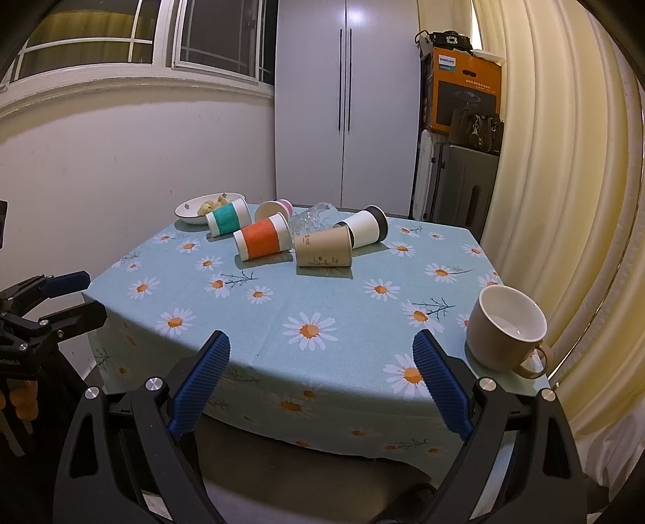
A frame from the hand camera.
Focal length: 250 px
(1) How far back from the lens is the brown paper cup at (323, 250)? Answer in a sentence.
Solution: The camera is 383 mm from the brown paper cup at (323, 250).
(2) Say whether pixel (375, 358) sits closer to the lens than the teal cup at (229, 217) does.
Solution: Yep
(3) More than 1000 mm between the camera and the dark lid at (381, 223)?
Solution: Nope
(4) Any idea how far the dark lid at (381, 223) is from the teal cup at (229, 217)? Tell me briefly.
Solution: Best guess: 314 mm.
(5) What's the extra depth of pixel (358, 179) beyond pixel (369, 311)? Tell me briefly.
Solution: About 1326 mm.
(6) camera to the orange cup at (263, 241) distance pls
Tell me briefly.
Solution: Maybe 411 mm.
(7) Pixel (130, 281) — depth? Tell me briefly.
Solution: Close to 366 mm.
(8) Tell me how far into the scene pixel (431, 75) sits, measured from the camera. Tell me briefly.
Solution: 990 mm from the camera.
